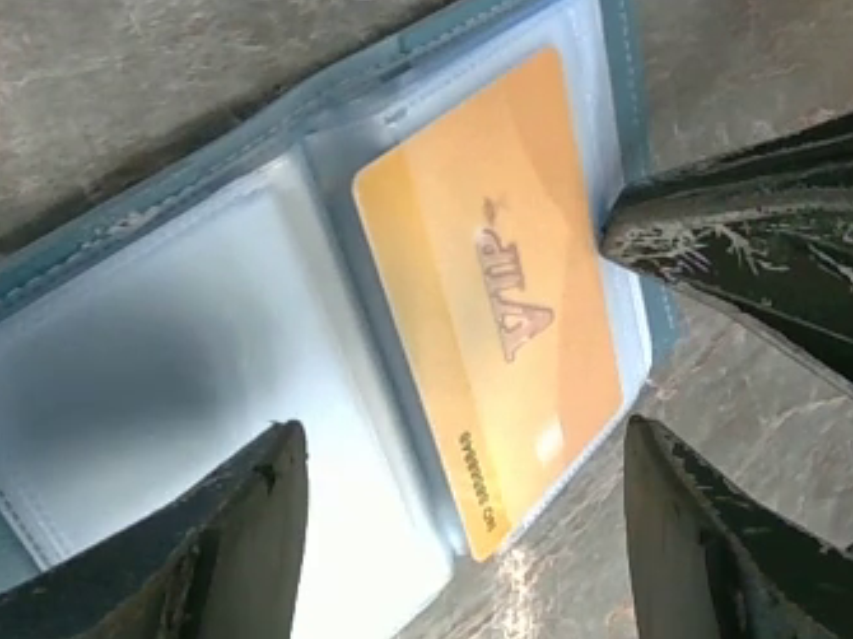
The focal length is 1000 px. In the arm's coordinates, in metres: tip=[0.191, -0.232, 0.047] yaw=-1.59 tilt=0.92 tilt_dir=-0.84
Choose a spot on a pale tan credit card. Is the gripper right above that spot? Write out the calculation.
Pale tan credit card: at (474, 215)
Where the gripper would land: (340, 400)
Offset right in the image ≈ 0.026 m
Offset up in the image ≈ 0.029 m
Image right, in the arm's axes = (cos(yaw), sin(yaw)) = (cos(-1.59), sin(-1.59)) = (-0.019, -1.000)
Image up, in the arm's axes = (-sin(yaw), cos(yaw)) = (1.000, -0.019)
Move = offset right · image right + offset up · image up = 0.026 · (-0.019, -1.000) + 0.029 · (1.000, -0.019) = (0.029, -0.027) m
New position = tip + move = (0.191, -0.232) + (0.029, -0.027) = (0.220, -0.259) m
Length of the move = √(0.029² + (-0.027)²) = 0.040 m
Lined up (within 0.02 m)? 0.040 ≥ 0.02, so no
